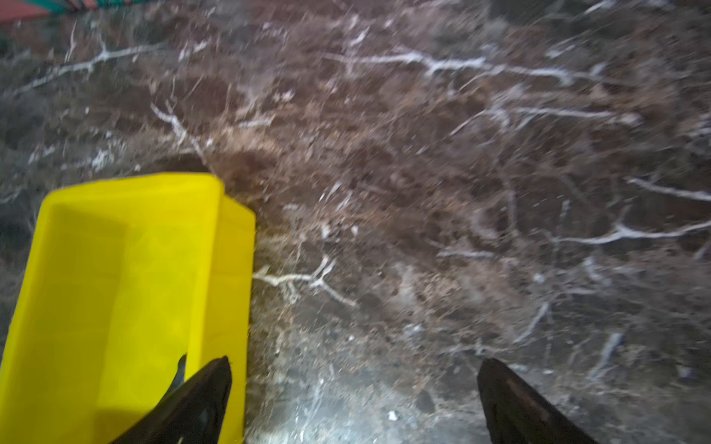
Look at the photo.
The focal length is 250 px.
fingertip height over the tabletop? 13.7 centimetres
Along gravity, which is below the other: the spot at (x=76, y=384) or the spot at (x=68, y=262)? The spot at (x=76, y=384)
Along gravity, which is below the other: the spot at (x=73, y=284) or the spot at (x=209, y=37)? The spot at (x=209, y=37)
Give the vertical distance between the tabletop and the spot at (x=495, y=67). 0.0 centimetres
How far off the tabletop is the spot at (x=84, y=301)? 3.3 centimetres
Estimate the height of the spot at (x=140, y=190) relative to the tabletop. 7.0 centimetres
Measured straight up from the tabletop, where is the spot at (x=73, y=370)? 3.0 centimetres
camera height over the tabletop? 23.8 centimetres
